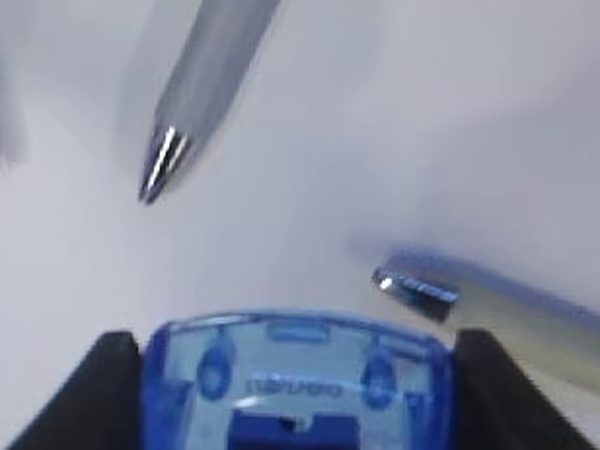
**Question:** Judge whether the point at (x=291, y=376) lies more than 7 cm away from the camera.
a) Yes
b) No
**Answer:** a) Yes

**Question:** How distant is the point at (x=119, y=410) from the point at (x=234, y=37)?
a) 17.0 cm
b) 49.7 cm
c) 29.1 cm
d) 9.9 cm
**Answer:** d) 9.9 cm

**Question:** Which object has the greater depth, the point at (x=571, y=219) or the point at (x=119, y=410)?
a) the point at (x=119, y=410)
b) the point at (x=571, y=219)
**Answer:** b) the point at (x=571, y=219)

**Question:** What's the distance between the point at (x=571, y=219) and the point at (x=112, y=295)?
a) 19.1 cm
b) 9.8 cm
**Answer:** b) 9.8 cm

